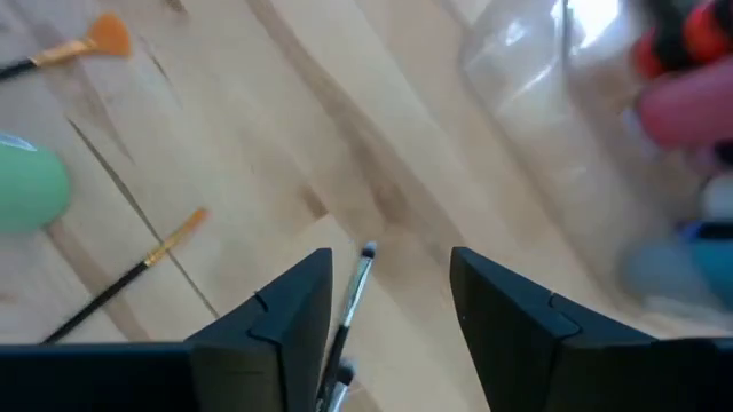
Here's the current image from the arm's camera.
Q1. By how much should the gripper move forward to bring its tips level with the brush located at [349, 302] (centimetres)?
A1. 9.1 cm

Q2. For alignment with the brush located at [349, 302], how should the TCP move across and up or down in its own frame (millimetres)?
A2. left: 20 mm / down: 78 mm

